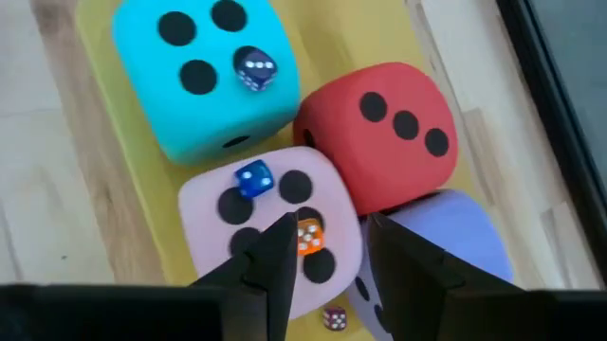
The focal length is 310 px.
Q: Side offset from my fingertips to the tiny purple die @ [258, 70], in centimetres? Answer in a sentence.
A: The horizontal offset in the image from the tool tip to the tiny purple die @ [258, 70] is 3.2 centimetres to the left.
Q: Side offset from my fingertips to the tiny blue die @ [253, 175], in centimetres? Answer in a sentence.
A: The horizontal offset in the image from the tool tip to the tiny blue die @ [253, 175] is 3.4 centimetres to the left.
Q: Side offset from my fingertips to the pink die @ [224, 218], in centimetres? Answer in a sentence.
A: The horizontal offset in the image from the tool tip to the pink die @ [224, 218] is 4.7 centimetres to the left.
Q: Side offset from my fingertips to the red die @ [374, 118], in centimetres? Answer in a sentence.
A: The horizontal offset in the image from the tool tip to the red die @ [374, 118] is 2.6 centimetres to the right.
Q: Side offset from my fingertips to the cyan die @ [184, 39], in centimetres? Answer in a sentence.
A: The horizontal offset in the image from the tool tip to the cyan die @ [184, 39] is 6.8 centimetres to the left.
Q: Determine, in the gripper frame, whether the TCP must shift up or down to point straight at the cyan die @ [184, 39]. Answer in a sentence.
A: In the gripper's frame, the vertical direction toward the cyan die @ [184, 39] is up.
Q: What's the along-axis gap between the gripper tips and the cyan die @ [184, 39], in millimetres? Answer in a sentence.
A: Counting only the direction the gripper points, the cyan die @ [184, 39] is ahead of the jaw tips by 61 millimetres.
